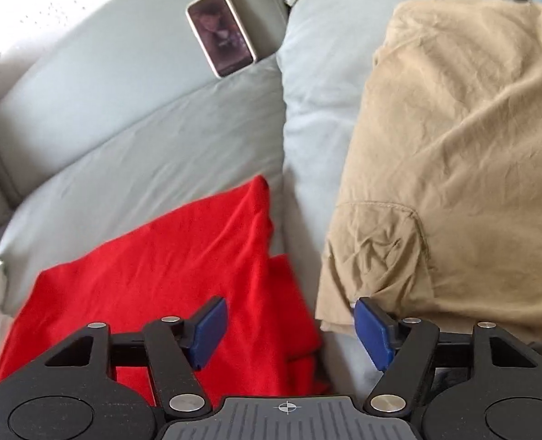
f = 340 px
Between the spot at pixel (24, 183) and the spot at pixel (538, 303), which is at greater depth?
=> spot at pixel (24, 183)
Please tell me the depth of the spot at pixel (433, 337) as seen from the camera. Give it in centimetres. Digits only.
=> 8.0
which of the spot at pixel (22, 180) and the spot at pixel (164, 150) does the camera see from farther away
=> spot at pixel (22, 180)
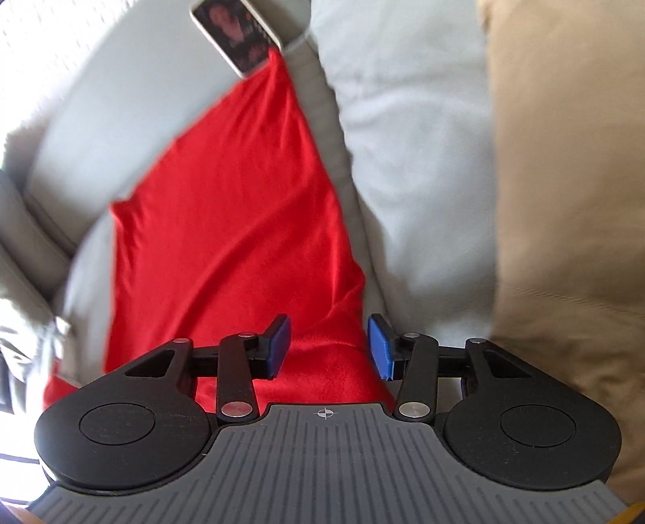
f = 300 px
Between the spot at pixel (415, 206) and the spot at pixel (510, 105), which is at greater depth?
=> spot at pixel (415, 206)
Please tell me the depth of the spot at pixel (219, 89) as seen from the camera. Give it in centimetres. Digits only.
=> 39.4
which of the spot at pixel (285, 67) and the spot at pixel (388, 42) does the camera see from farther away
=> spot at pixel (285, 67)
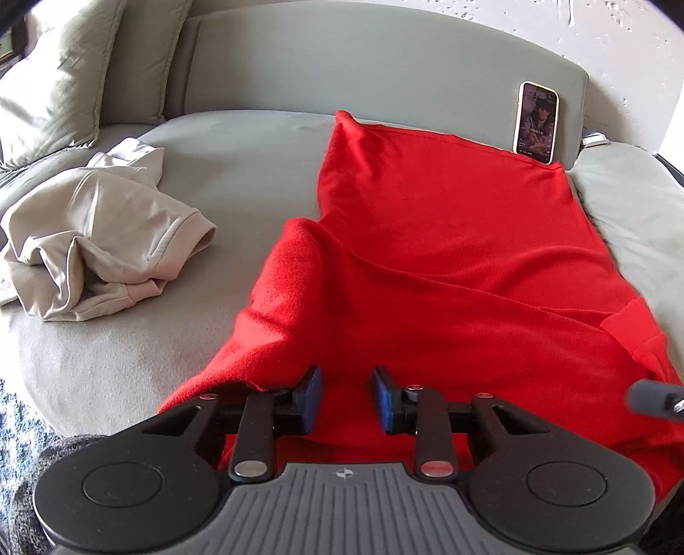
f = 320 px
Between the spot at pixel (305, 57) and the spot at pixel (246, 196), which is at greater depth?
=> spot at pixel (305, 57)
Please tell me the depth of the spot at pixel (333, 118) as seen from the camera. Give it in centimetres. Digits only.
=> 47.8
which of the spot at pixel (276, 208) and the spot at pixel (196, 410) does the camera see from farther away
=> spot at pixel (276, 208)
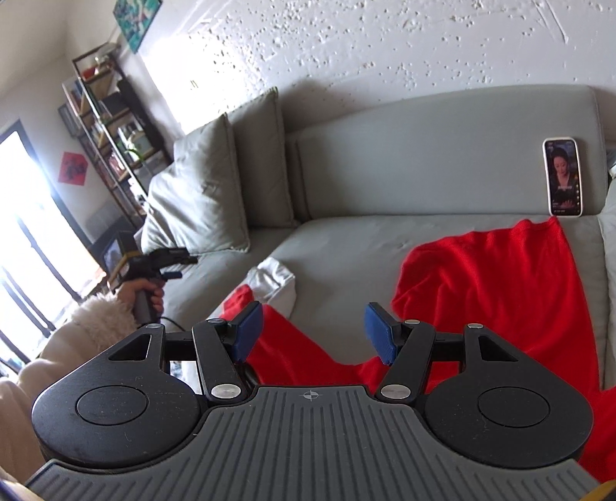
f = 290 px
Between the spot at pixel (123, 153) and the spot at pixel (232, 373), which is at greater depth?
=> spot at pixel (123, 153)
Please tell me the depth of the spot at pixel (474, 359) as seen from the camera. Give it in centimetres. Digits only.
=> 6.6
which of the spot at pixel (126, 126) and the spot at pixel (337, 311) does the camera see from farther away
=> spot at pixel (126, 126)
